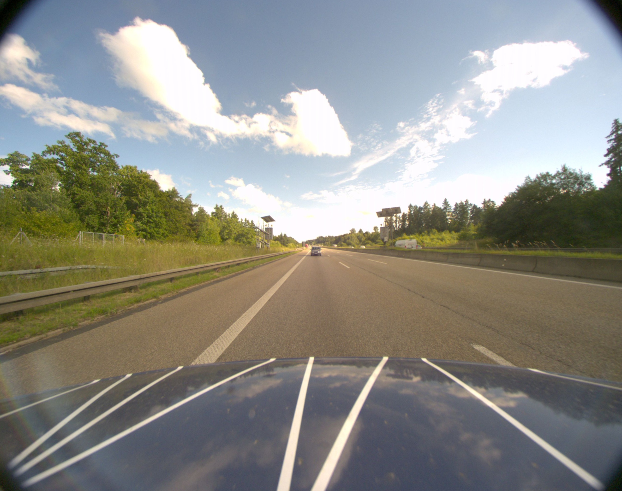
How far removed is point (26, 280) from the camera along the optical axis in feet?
22.5

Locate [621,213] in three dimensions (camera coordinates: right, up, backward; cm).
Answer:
(3681, 411, -2596)

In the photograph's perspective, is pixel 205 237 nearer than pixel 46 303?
No

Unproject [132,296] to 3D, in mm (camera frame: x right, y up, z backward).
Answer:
(-5756, -1544, -6982)

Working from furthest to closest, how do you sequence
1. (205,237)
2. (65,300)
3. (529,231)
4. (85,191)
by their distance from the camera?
(205,237)
(85,191)
(529,231)
(65,300)

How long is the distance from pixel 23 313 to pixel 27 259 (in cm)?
722

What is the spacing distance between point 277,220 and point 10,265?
3011 cm

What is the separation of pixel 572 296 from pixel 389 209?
28.1 metres

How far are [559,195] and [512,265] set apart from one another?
92.3 ft

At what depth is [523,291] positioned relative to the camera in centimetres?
721

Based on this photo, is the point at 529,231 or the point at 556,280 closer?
the point at 556,280

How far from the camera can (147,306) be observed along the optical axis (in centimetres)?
647

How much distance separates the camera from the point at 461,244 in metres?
49.6

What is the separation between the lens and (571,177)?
31.6 m

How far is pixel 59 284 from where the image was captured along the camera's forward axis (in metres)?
7.04

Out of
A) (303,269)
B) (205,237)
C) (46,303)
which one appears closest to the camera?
(46,303)

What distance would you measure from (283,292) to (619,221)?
40114mm

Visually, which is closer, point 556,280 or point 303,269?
point 556,280

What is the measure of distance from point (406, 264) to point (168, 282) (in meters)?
16.2

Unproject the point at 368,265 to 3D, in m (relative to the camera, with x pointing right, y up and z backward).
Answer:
(4.55, -1.41, -17.60)

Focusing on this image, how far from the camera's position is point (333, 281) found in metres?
10.1

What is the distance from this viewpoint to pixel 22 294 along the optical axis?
6.18m

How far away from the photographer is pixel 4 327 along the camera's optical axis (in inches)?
164
